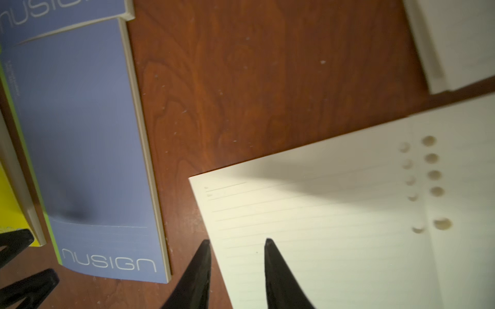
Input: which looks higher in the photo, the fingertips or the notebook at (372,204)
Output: In the photo, the notebook at (372,204) appears higher than the fingertips.
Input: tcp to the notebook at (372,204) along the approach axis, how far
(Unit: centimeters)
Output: Approx. 2.6 cm.
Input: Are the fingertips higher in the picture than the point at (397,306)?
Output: Yes.
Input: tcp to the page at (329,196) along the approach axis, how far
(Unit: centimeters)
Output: Approx. 3.2 cm.
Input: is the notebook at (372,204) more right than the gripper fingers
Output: yes
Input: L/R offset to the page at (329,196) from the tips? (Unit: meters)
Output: Something like 0.059 m to the right.
